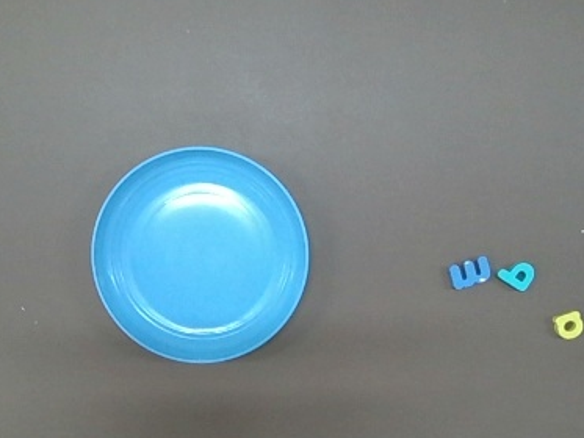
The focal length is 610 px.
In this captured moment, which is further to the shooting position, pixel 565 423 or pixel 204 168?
pixel 565 423

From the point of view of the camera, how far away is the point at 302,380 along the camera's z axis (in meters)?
0.579

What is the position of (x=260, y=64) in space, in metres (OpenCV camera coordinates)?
(-0.030, -0.140, 0.569)

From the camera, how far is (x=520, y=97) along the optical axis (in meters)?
0.587

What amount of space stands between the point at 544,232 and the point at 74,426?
48.9 cm

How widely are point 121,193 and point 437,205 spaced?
11.53 inches

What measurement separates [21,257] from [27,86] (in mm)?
159

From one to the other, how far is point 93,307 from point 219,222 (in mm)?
147

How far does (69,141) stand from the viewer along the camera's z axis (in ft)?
1.831

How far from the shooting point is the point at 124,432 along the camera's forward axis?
0.568m

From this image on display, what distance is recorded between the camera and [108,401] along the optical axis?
566mm

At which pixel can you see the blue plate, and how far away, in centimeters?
[201,254], 56.0 centimeters

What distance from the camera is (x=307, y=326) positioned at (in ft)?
1.898

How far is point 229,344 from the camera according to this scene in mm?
556

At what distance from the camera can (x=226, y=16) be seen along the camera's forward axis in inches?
22.28

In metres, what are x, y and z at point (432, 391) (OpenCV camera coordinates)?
(0.136, 0.169, 0.588)
